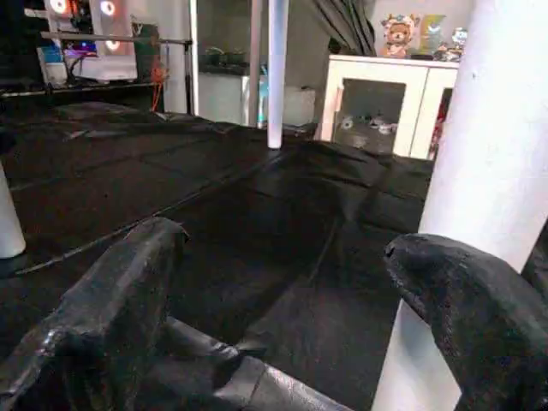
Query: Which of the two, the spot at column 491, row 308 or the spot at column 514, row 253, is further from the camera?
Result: the spot at column 514, row 253
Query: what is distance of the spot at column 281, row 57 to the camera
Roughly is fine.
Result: 538 mm
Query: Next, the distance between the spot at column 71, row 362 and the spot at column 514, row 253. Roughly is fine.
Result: 110 mm
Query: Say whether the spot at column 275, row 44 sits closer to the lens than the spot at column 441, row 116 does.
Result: yes
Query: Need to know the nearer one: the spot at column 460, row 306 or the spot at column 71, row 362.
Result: the spot at column 71, row 362
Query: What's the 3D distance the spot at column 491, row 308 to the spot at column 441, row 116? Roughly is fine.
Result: 1307 mm
